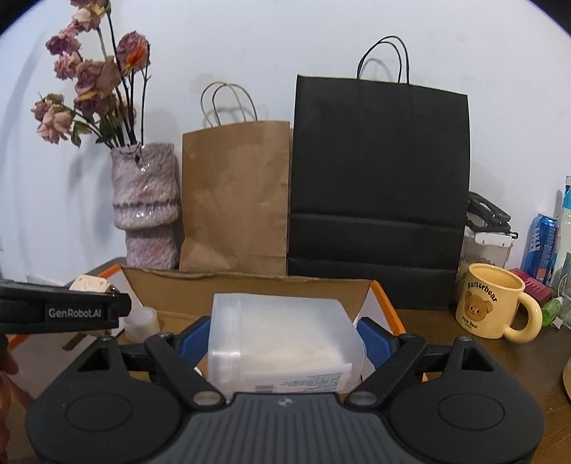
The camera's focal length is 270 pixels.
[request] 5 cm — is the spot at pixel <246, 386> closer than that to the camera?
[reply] No
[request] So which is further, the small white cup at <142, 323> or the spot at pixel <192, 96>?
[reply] spot at pixel <192, 96>
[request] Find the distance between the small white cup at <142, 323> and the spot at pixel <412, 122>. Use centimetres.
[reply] 42.3
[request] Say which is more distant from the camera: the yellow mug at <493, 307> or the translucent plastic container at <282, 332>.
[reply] yellow mug
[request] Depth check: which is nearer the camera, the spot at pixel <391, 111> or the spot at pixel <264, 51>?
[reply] spot at pixel <391, 111>
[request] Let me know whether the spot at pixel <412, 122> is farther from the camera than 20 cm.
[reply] Yes
